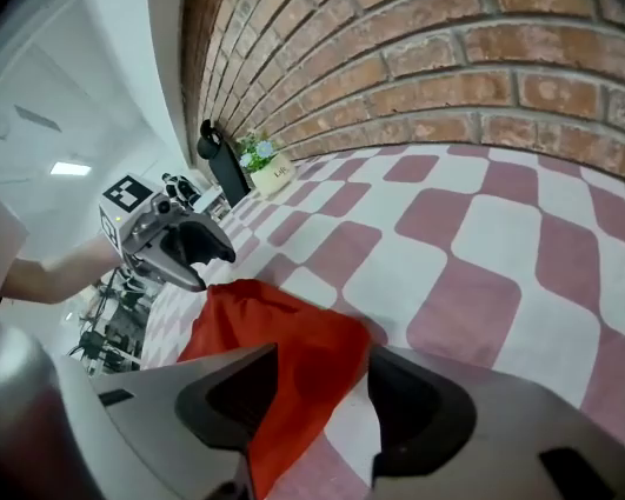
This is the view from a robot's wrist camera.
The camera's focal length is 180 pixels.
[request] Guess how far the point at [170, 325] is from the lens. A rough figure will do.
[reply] approx. 0.35 metres
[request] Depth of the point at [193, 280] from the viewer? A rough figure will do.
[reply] approx. 0.18 metres
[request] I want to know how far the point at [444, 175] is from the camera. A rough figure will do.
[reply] approx. 0.19 metres
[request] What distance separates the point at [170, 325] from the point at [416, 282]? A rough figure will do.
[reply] approx. 0.52 metres
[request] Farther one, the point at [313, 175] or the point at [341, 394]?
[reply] the point at [313, 175]
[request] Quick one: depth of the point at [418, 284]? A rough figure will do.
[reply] approx. 0.13 metres
